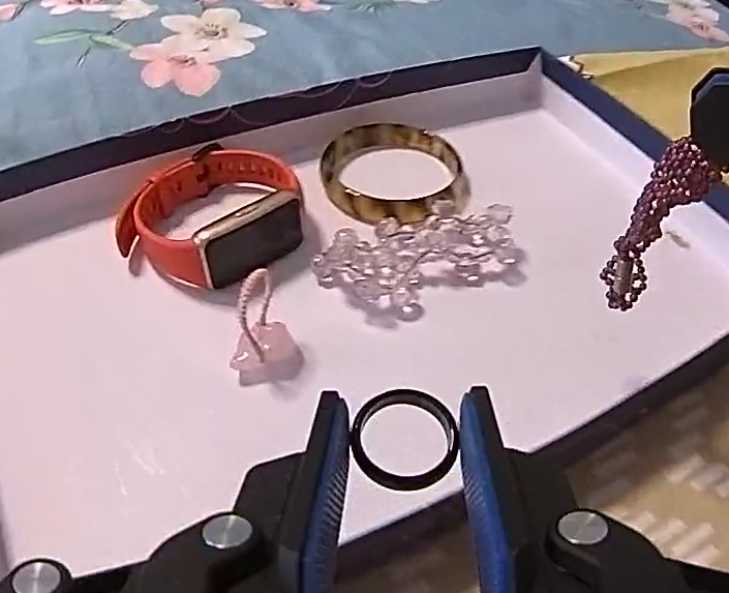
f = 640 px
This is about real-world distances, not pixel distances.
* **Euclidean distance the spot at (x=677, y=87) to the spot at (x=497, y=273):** 216 millimeters
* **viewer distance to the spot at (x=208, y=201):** 260 millimeters
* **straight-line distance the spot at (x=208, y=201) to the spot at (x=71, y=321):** 79 millimeters
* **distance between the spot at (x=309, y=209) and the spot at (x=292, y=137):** 40 millimeters
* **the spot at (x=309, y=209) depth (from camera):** 257 millimeters
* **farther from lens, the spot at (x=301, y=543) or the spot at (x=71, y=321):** the spot at (x=71, y=321)
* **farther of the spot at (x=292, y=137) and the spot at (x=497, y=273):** the spot at (x=292, y=137)
